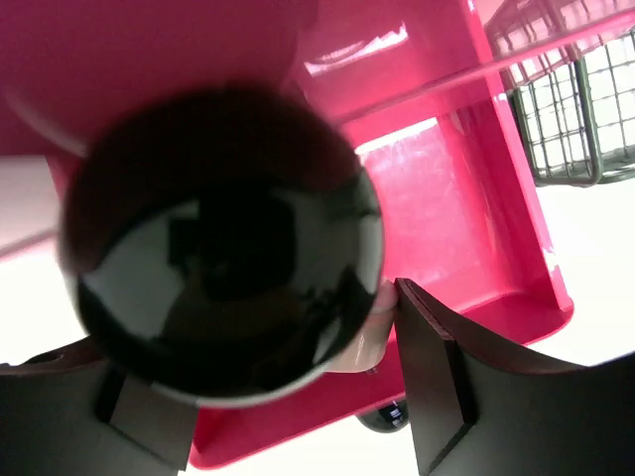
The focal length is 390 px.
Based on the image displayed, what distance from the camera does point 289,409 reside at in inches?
6.39

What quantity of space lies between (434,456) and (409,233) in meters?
0.129

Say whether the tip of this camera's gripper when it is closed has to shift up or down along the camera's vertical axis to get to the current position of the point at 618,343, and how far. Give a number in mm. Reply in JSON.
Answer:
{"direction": "down", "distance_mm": 34}

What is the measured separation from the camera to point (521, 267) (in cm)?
17.1

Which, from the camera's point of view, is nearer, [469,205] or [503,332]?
[503,332]

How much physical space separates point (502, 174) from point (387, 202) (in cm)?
5.0

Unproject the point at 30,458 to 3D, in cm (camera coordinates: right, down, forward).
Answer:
(-3.1, 2.3, 4.2)

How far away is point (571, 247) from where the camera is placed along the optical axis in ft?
0.614

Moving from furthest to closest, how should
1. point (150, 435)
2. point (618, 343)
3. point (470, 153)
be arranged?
1. point (618, 343)
2. point (470, 153)
3. point (150, 435)

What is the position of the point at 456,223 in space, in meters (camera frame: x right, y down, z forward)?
(0.064, -0.009, 0.181)

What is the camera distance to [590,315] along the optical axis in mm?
191

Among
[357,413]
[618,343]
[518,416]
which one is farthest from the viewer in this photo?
[618,343]

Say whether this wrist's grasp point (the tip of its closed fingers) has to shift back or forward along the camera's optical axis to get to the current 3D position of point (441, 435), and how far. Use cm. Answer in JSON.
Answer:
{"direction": "back", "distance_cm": 9.3}

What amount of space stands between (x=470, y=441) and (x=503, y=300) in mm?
149

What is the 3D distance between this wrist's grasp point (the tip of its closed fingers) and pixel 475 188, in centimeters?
9.1

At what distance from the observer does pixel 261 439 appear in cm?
14.9

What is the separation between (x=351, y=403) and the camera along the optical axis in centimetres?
15.0

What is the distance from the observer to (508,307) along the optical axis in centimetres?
17.3

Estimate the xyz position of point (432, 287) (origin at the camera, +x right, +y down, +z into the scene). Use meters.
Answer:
(0.054, 0.021, 0.186)

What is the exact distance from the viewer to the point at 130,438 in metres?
0.060

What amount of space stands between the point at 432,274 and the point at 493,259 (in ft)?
0.098

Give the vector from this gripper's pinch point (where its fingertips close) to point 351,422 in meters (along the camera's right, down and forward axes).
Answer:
(0.022, 0.075, 0.047)

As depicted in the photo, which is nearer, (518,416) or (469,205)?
(518,416)

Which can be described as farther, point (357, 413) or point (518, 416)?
point (357, 413)

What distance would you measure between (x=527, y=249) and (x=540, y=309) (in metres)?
0.026

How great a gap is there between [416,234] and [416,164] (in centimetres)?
3.2

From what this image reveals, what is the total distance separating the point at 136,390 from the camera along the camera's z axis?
5.7 cm
